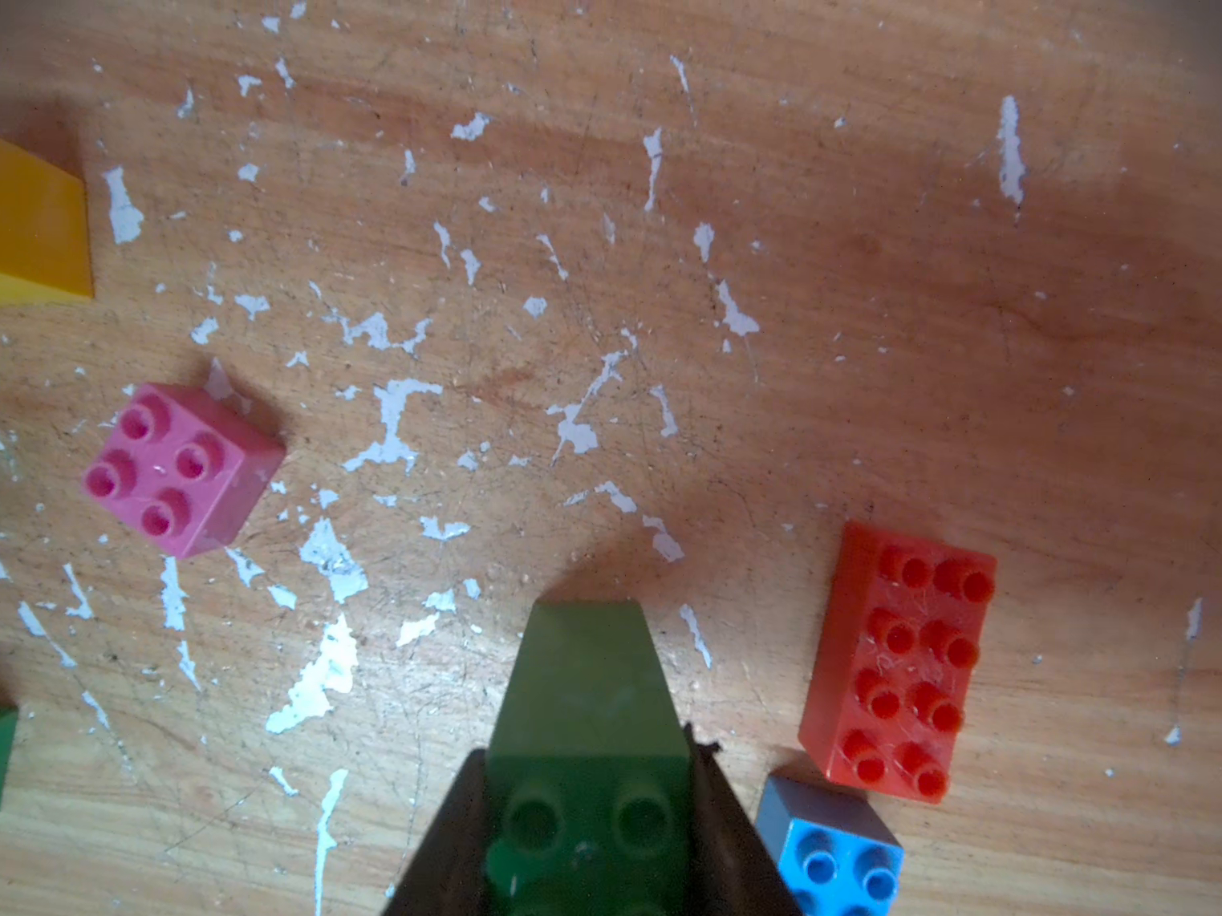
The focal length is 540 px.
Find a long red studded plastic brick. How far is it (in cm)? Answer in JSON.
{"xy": [913, 589], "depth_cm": 13.4}
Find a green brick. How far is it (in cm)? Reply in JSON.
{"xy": [586, 773], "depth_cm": 7.9}
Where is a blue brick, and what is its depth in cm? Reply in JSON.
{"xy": [833, 847], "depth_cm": 14.0}
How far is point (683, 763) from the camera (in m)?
0.081
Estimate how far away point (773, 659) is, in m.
0.155
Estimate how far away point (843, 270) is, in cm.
14.9
